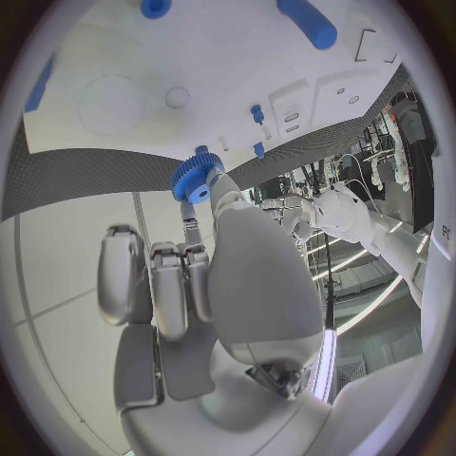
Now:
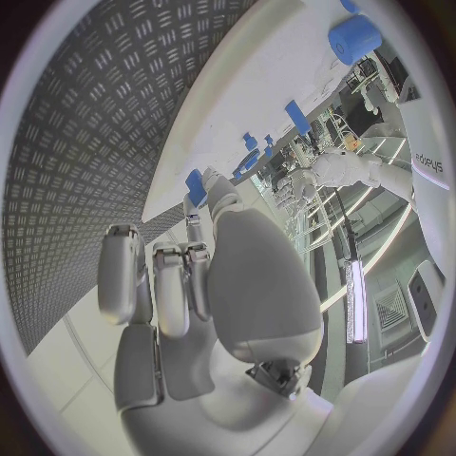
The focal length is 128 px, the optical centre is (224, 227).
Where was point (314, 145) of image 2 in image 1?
[316, 188]
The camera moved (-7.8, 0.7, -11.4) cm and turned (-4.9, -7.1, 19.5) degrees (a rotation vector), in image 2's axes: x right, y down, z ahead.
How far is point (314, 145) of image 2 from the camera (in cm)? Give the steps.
In image 1: (316, 188)
Lens distortion: too large to triangulate
Depth: about 66.3 cm
